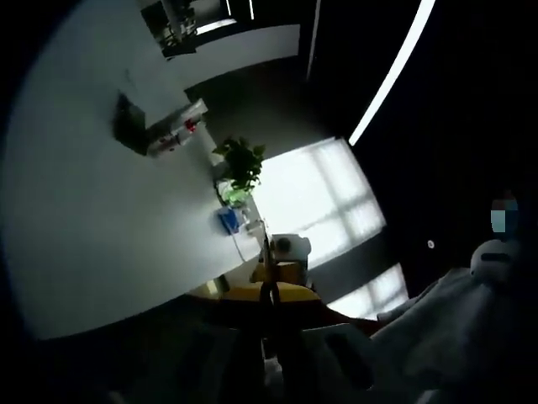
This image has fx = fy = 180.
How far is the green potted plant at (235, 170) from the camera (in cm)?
123.4
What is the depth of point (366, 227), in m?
2.478
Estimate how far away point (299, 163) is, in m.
2.731
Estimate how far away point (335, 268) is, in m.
2.353
